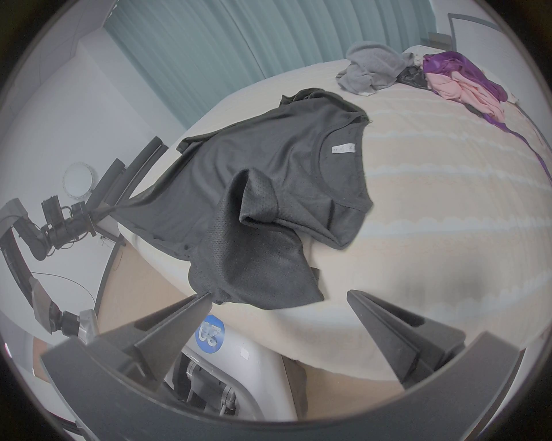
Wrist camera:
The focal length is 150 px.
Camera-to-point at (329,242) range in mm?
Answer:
124
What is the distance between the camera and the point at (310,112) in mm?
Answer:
256
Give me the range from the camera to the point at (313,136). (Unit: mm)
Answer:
215
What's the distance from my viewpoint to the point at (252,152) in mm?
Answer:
261
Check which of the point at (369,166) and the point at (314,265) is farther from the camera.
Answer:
point at (369,166)
